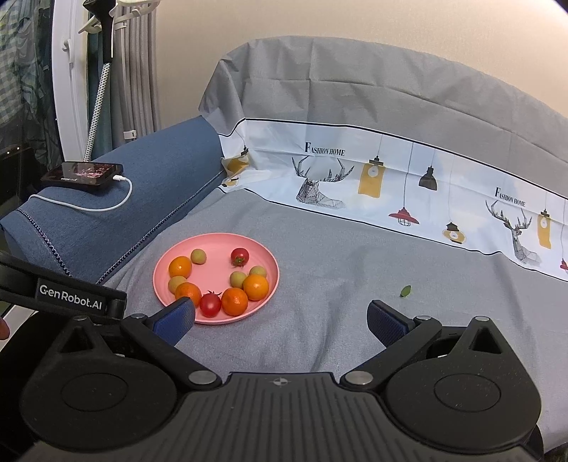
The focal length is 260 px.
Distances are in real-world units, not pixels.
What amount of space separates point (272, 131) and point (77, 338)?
704 mm

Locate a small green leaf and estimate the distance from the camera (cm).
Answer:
(405, 290), 40.8 cm

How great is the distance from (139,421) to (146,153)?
523mm

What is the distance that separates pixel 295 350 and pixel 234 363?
78mm

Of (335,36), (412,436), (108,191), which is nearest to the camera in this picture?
(412,436)

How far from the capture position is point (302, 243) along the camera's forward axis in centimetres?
50.2

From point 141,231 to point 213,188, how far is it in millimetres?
281

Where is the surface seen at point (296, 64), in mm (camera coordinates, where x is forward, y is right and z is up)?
(611, 39, 473)

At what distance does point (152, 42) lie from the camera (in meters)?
0.761

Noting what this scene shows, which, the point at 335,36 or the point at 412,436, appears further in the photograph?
the point at 335,36

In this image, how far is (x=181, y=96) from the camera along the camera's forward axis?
0.917 meters

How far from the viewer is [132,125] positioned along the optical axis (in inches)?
30.14

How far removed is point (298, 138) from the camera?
2.263ft

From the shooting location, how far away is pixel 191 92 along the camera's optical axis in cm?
89.8

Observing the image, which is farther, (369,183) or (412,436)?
(369,183)

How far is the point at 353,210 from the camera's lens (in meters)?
0.610

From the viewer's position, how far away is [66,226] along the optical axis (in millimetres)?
272

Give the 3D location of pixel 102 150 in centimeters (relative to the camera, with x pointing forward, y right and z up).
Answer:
(73.7, -63.1, 30.6)
